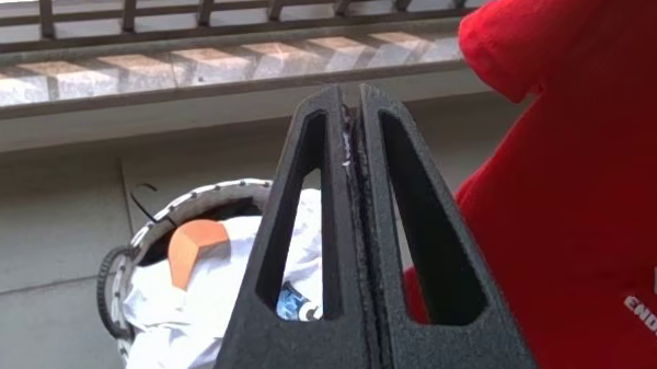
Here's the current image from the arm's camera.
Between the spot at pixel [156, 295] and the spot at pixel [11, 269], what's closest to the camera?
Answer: the spot at pixel [156, 295]
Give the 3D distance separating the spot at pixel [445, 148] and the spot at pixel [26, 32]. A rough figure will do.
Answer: Around 95 centimetres.
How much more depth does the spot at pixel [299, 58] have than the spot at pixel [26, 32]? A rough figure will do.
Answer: My estimate is 16 centimetres.
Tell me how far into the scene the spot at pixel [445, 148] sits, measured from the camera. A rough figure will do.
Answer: Somewhere near 164 centimetres.
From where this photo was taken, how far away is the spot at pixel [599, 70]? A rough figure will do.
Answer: Depth: 38 centimetres.
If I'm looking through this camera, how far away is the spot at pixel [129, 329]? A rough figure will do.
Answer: It's 101 centimetres away.
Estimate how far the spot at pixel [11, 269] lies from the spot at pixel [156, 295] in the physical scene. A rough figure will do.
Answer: Close to 38 centimetres.
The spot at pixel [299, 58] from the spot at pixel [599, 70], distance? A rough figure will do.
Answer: Best guess: 88 centimetres.
